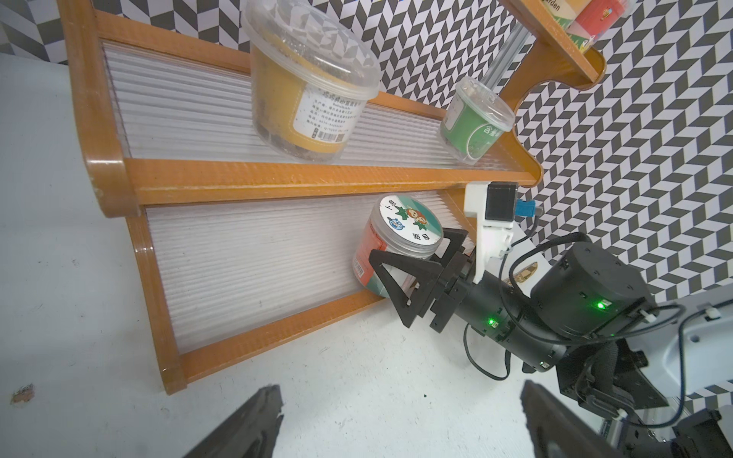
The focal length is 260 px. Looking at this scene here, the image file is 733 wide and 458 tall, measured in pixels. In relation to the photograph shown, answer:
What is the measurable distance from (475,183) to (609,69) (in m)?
0.57

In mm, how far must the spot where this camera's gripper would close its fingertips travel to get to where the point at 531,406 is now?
47

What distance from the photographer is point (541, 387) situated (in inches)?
3.15

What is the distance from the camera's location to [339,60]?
5.90 inches

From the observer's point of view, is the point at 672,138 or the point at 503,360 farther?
the point at 672,138

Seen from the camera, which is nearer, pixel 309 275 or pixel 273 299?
pixel 273 299

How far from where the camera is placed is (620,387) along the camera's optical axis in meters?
0.23

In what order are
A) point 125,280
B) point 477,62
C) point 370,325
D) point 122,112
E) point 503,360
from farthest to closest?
1. point 477,62
2. point 503,360
3. point 370,325
4. point 125,280
5. point 122,112

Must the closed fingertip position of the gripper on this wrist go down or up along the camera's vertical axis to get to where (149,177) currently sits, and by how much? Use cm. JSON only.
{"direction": "up", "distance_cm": 7.8}

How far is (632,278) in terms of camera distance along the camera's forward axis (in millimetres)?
213

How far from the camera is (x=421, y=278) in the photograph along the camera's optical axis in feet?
0.81

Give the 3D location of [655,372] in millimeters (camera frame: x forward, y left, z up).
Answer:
(215, -227, -101)

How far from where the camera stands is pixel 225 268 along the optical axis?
26.6 centimetres

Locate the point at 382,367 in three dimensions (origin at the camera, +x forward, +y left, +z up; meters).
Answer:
(0.289, 0.004, -0.130)

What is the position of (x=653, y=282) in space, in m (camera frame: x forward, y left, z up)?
(0.558, -0.583, -0.076)

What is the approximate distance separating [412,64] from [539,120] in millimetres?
347

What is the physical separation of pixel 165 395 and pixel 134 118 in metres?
0.18

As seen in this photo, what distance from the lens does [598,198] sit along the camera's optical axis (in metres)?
0.60

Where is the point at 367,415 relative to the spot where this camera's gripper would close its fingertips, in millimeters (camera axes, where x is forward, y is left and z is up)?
(158, 18, -108)

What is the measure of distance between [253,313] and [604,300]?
0.998ft

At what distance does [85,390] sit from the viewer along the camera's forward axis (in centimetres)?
17.9

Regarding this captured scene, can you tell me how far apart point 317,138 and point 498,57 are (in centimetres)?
76.4

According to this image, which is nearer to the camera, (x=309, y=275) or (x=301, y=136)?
(x=301, y=136)

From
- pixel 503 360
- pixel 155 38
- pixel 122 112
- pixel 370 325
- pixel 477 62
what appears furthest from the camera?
pixel 477 62

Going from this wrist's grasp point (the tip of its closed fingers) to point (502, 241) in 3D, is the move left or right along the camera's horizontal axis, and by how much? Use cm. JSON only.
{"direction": "right", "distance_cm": 11.1}

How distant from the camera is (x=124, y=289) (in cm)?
22.2

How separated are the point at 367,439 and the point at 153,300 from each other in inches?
8.25
